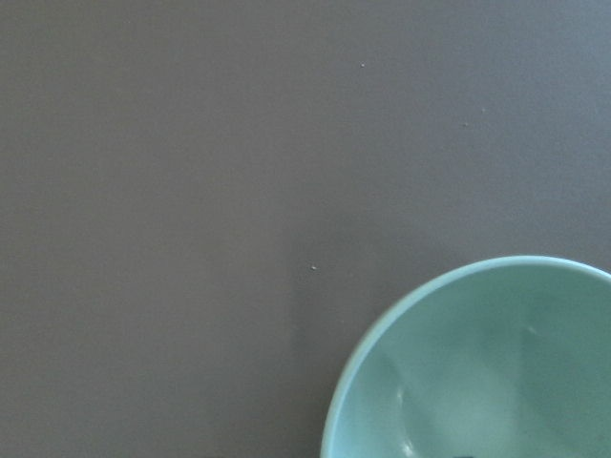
In camera coordinates, point (67,363) has a depth of one hundred eighty-nine millimetres.
The real-world distance between point (415,321) and point (64,354) is approximately one hundred forty-nine millimetres.
The scene depth at point (249,338) is one hundred ninety-five millimetres.
Point (415,321) appears at a camera distance of one hundred eighty-four millimetres.
From the viewpoint of this photo, point (276,322) is one hundred ninety-six millimetres away.
